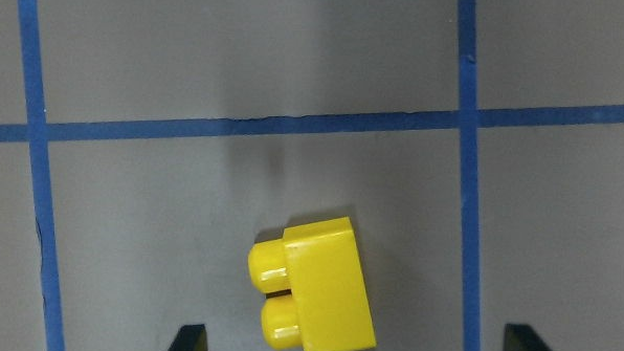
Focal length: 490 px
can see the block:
YES
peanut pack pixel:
No peanut pack in this image
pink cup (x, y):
Can't see any pink cup
